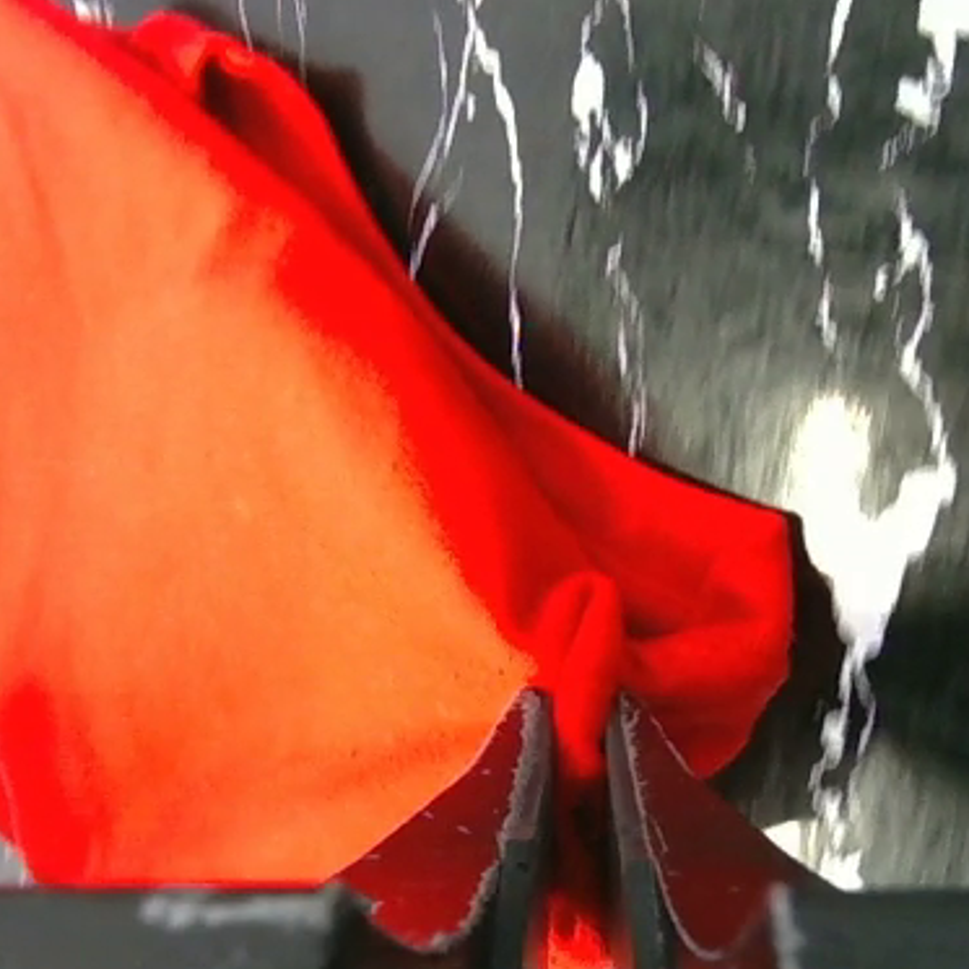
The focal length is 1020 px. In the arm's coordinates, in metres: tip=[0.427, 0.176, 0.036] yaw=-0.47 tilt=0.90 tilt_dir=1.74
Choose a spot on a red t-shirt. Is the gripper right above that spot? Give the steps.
Red t-shirt: at (193, 494)
Going straight down, the gripper lands at: (670, 675)
Offset right in the picture ≈ -0.098 m
Offset up in the picture ≈ 0.027 m
Picture right, in the arm's axes = (cos(yaw), sin(yaw)) = (cos(-0.47), sin(-0.47)) = (0.892, -0.453)
Picture up, in the arm's axes = (-sin(yaw), cos(yaw)) = (0.453, 0.892)
Move = offset right · picture right + offset up · picture up = -0.098 · (0.892, -0.453) + 0.027 · (0.453, 0.892) = (-0.075, 0.068) m
Target = tip + move = (0.427, 0.176) + (-0.075, 0.068) = (0.352, 0.244) m
Length of the move = √((-0.075)² + 0.068²) = 0.101 m
Lined up (within 0.02 m)? 0.101 ≥ 0.02, so no
